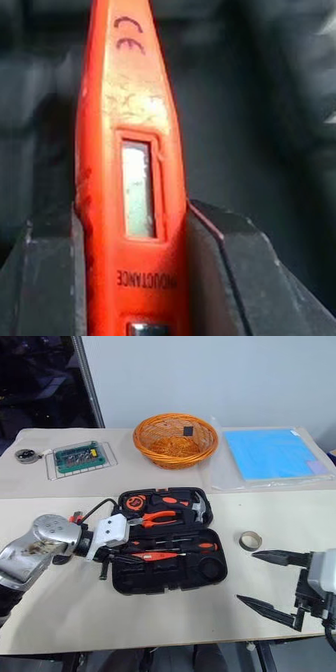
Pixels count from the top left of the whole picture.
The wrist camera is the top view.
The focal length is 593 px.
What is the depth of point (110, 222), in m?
0.087
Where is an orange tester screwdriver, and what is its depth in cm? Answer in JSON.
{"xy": [129, 129], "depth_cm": 9.5}
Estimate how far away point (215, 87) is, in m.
0.159
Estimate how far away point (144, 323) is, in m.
0.081
